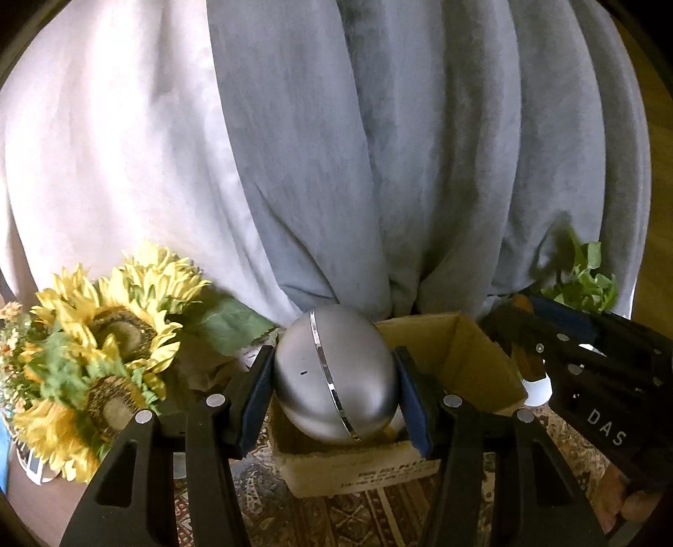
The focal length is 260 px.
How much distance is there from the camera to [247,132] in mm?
234

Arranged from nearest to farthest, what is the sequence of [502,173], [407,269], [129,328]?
[129,328]
[502,173]
[407,269]

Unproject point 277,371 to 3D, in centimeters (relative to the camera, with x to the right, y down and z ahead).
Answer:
(-2.3, 3.5, 10.0)

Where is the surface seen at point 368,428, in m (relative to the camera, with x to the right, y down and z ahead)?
(0.013, 0.054, 0.086)

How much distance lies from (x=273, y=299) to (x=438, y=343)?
0.761 feet

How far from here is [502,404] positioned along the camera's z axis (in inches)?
8.16

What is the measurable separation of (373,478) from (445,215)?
1.016 ft

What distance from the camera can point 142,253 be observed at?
8.51 inches

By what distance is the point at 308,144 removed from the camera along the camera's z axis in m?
0.205

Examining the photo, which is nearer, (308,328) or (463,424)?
(463,424)

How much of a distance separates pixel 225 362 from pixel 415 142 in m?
0.393

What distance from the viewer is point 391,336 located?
0.294 meters

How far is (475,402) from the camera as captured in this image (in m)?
0.259

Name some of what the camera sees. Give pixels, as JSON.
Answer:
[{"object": "patterned brown rug", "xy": [378, 517]}]

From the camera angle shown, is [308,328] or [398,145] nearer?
[308,328]

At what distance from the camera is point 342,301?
0.330m

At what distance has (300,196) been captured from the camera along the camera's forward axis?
242 mm

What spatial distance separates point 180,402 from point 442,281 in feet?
1.098
